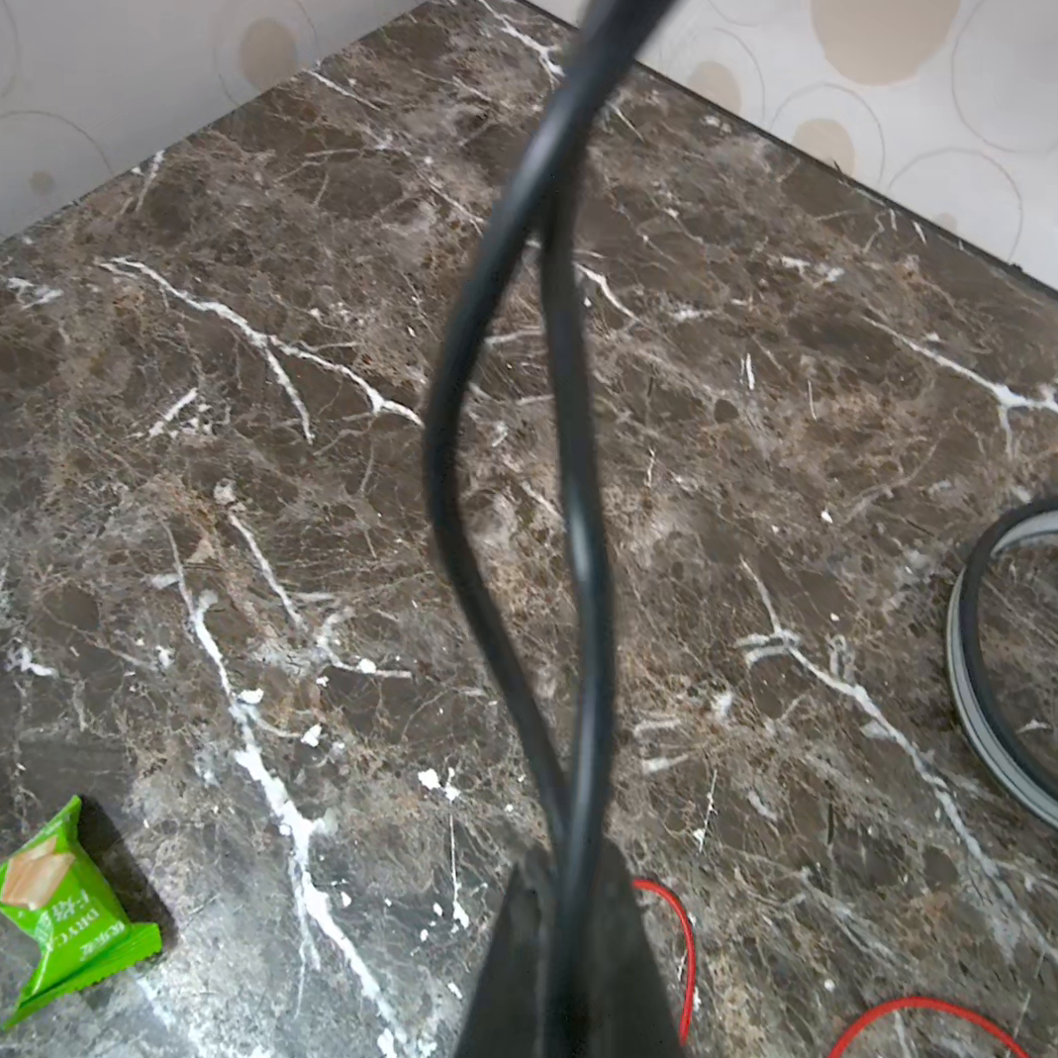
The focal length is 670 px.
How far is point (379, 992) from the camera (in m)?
0.282
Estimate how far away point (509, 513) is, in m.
0.384
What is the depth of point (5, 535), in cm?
38.2
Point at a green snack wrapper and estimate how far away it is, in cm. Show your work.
Location: (58, 903)
Endpoints: (19, 852), (86, 987)
Apparent size = √((86 - 19)² + (987 - 852)²) = 151 px
Physical size ≈ 6.1 cm
Distance from the camera = focal length × physical size / apparent size = 670 × 6.1 / 151 = 27.1 cm
